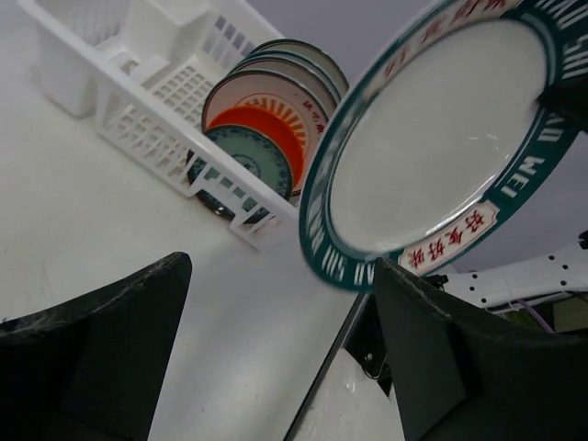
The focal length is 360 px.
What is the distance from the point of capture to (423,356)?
90 mm

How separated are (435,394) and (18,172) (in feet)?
1.60

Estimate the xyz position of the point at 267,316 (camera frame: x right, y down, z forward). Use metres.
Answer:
(-0.040, 0.136, 0.507)

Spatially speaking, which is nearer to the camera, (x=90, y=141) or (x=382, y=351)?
(x=90, y=141)

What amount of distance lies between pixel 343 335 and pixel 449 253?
0.35m

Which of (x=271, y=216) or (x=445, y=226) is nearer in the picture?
(x=445, y=226)

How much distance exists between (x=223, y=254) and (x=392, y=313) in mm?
418

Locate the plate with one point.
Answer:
(432, 138)

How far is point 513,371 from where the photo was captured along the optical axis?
0.176 ft

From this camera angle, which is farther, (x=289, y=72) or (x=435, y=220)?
(x=289, y=72)

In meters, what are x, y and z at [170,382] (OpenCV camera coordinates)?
(-0.141, 0.182, 0.397)

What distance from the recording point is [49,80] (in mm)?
430

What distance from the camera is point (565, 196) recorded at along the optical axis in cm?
65.4

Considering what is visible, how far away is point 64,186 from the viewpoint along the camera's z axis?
0.43 metres

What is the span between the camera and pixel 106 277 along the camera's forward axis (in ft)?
1.34

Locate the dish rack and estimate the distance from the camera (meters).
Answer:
(156, 138), 0.500 meters

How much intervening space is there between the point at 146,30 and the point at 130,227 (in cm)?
30.5

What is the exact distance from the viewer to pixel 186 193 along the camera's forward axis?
0.50 meters

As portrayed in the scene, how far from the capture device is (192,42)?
592 mm
